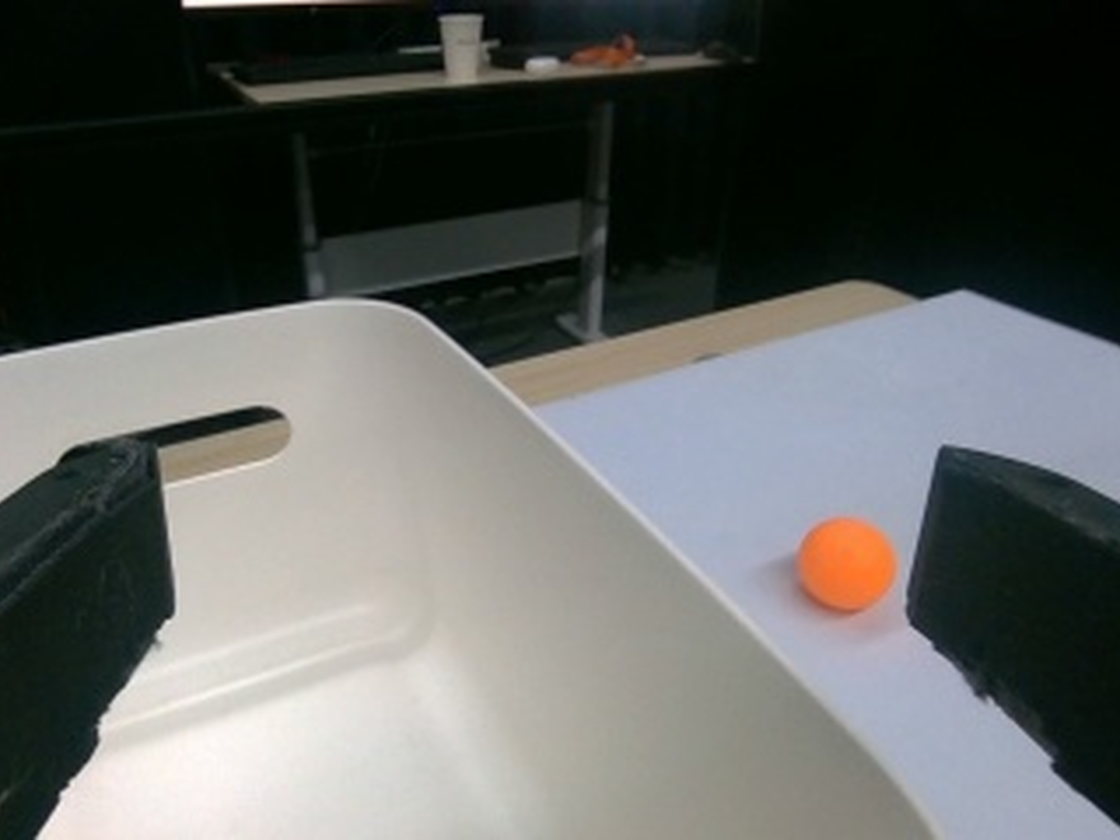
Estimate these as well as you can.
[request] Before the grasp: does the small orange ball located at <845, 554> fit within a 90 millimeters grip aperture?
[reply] Yes.
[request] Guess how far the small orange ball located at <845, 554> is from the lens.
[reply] 329 millimeters.
